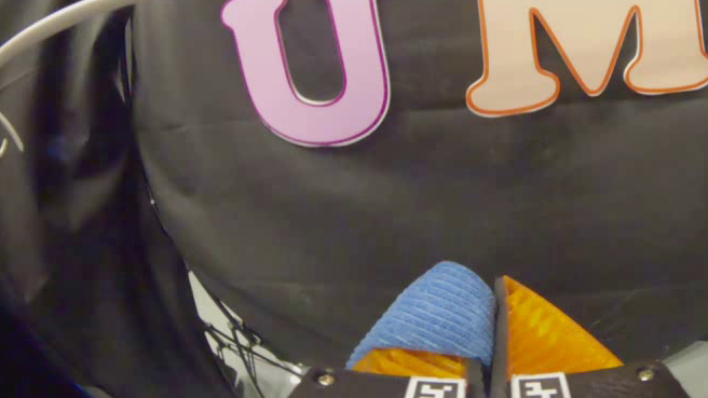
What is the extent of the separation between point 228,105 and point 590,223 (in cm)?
58.9

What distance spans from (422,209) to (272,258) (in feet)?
1.08

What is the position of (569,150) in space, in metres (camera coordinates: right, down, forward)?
(0.256, -0.062, 0.352)

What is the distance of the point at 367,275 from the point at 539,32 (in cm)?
48.2

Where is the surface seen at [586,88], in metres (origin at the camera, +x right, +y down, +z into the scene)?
(0.259, -0.140, 0.308)

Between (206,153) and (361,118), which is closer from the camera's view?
(361,118)

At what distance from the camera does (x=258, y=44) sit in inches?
18.41

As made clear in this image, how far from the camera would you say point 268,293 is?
28.13 inches

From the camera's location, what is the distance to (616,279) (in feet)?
1.35

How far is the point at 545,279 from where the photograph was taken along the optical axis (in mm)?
455

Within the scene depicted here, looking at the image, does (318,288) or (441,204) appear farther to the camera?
(318,288)

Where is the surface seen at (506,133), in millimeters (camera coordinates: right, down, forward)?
(180, -88, 375)

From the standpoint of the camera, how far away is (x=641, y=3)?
0.23 metres

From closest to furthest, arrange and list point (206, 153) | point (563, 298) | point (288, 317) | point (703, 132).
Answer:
1. point (703, 132)
2. point (563, 298)
3. point (206, 153)
4. point (288, 317)

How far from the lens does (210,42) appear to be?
0.50 meters

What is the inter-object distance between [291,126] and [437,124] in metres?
0.22

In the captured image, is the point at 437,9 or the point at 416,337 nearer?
the point at 416,337

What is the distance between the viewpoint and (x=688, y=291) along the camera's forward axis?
0.38 meters

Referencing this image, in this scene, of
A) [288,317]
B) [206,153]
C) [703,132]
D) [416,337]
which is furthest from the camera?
[288,317]

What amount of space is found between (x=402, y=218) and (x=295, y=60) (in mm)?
294

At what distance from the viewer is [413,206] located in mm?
474

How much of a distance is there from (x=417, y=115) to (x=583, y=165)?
0.730ft

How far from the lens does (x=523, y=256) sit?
0.45 meters
